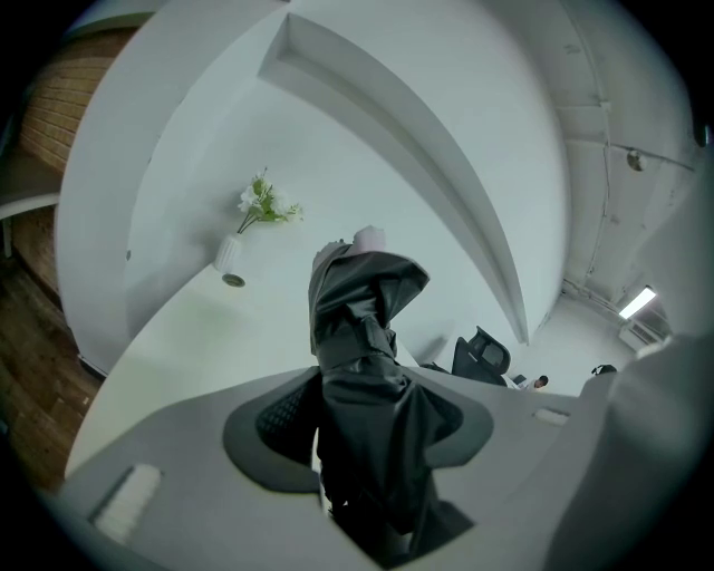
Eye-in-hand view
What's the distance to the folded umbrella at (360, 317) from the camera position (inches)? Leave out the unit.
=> 4.0
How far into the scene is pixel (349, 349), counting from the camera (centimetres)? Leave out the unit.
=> 9.5
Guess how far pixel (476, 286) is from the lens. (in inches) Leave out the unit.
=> 38.5
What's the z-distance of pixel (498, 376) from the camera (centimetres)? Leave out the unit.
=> 66.3
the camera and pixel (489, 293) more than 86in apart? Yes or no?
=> No.
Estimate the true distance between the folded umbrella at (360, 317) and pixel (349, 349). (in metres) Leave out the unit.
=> 0.020
